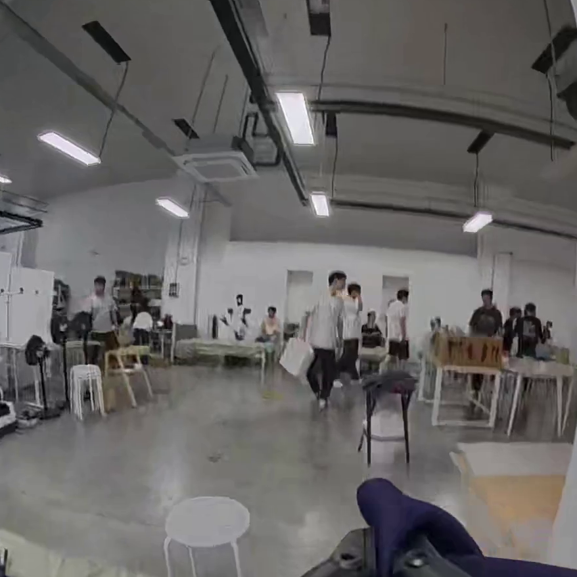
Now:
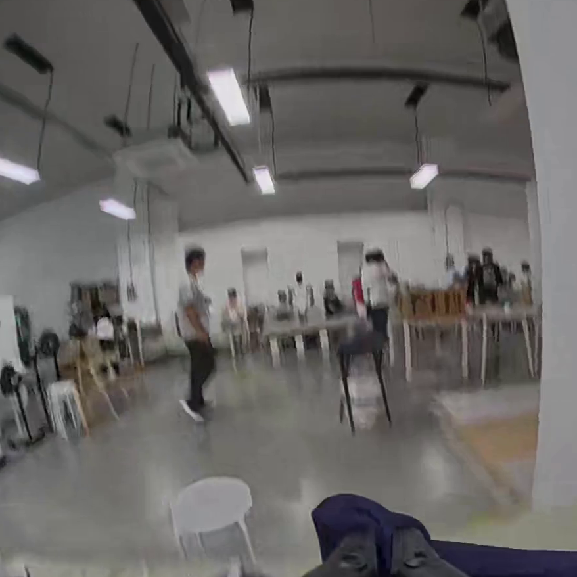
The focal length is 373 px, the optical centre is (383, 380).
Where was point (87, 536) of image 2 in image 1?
[80, 522]
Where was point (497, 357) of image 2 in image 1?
[525, 412]
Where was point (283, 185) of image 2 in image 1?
[338, 211]
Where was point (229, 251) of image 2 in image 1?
[276, 267]
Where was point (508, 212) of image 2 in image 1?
[557, 268]
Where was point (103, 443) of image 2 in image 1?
[117, 432]
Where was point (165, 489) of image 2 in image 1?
[169, 491]
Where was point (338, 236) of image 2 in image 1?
[385, 270]
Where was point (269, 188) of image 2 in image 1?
[324, 212]
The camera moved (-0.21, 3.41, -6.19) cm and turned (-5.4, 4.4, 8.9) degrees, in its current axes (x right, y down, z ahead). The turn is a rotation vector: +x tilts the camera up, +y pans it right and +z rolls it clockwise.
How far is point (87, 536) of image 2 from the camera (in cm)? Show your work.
Same point in image 1: (80, 522)
Lens distortion: too large to triangulate
Depth by eye ≈ 163.5 cm
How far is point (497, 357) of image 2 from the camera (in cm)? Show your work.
Same point in image 1: (525, 412)
Lens distortion: too large to triangulate
Depth by eye ≈ 495.2 cm
